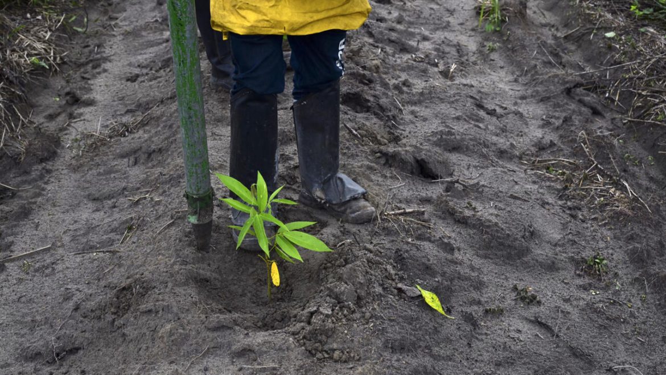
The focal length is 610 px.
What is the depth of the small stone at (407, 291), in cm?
219.1
